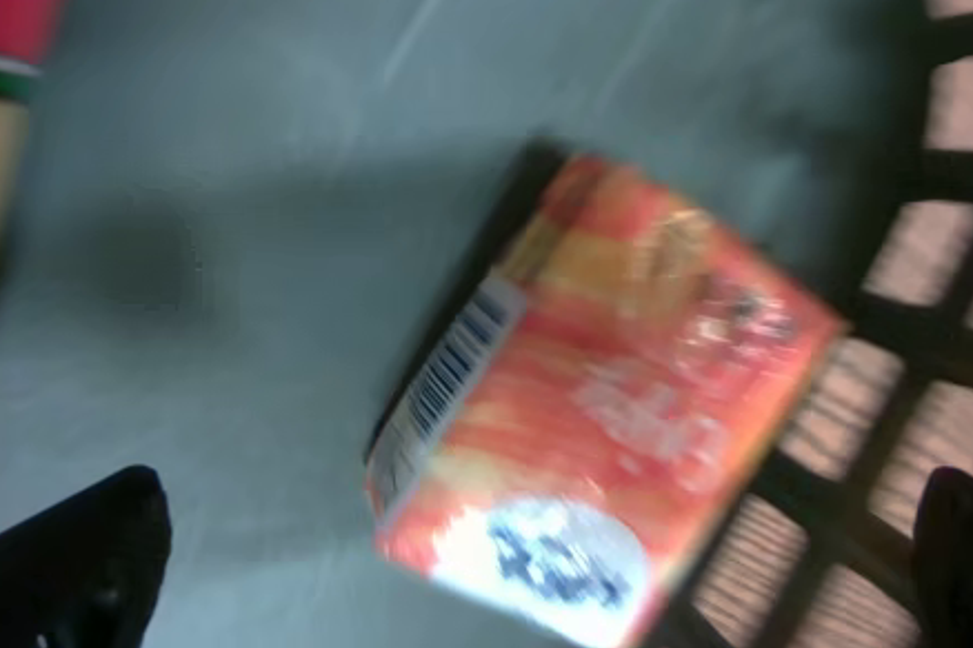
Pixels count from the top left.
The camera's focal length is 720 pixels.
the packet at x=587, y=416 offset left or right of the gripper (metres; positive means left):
-0.010
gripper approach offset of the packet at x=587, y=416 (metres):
0.019
